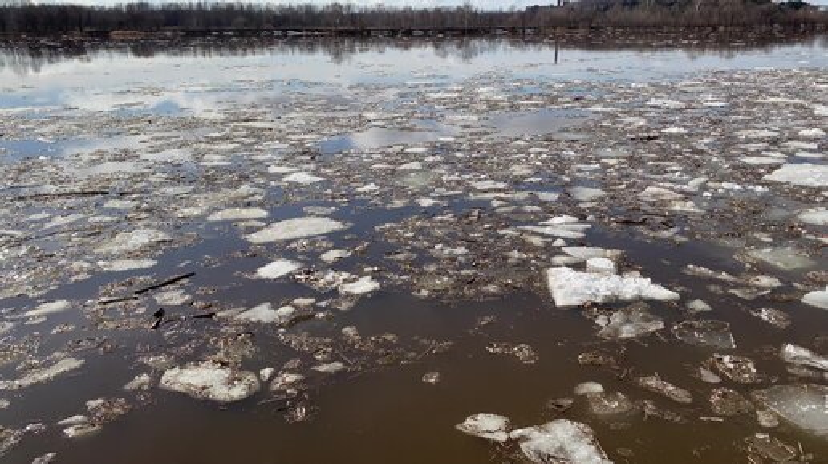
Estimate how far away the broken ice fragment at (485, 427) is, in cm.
231.1
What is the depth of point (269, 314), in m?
3.232
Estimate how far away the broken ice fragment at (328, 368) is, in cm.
274.7
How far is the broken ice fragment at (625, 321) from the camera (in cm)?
301.6
